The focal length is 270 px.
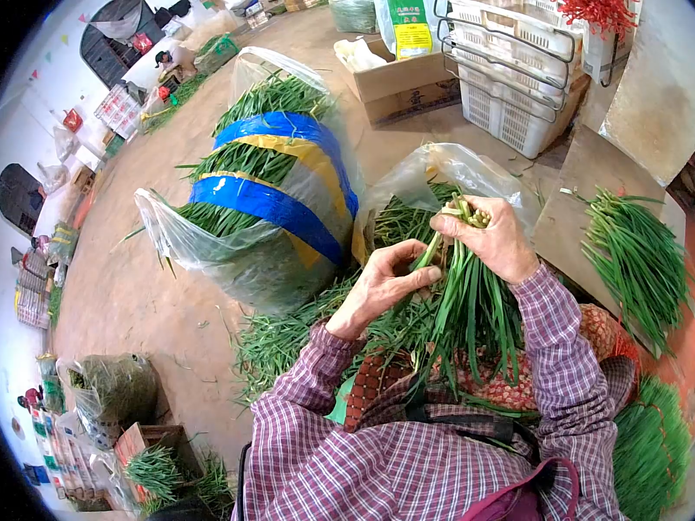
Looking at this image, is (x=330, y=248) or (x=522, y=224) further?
(x=330, y=248)

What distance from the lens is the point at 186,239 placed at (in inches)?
15.94

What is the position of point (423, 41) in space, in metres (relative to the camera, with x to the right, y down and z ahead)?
(0.296, -0.953, 0.829)

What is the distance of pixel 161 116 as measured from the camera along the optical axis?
250.7 cm

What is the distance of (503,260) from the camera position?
0.222m

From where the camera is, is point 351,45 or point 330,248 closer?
point 330,248

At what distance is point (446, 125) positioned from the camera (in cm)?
103.5

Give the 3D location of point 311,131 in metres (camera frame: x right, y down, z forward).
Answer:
(-0.079, -0.265, 0.503)

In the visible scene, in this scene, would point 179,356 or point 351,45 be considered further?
point 179,356

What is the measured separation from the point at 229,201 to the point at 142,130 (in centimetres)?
379.3

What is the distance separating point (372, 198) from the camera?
2.411 feet

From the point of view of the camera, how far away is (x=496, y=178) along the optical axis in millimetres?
530

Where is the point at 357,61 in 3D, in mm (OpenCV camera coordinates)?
(19, -784, 839)

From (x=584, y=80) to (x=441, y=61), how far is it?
0.590m

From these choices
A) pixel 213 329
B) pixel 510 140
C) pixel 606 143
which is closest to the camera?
pixel 606 143

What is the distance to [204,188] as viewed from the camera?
52.1 cm

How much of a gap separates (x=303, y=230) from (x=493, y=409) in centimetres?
48.1

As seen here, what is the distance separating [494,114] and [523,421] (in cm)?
101.6

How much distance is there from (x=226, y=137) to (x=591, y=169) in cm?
85.7

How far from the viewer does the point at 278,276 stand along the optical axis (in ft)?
1.901

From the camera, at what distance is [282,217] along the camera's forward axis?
1.562 ft

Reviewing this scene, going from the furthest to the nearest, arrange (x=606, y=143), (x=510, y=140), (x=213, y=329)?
1. (x=213, y=329)
2. (x=510, y=140)
3. (x=606, y=143)

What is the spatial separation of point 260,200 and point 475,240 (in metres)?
0.368
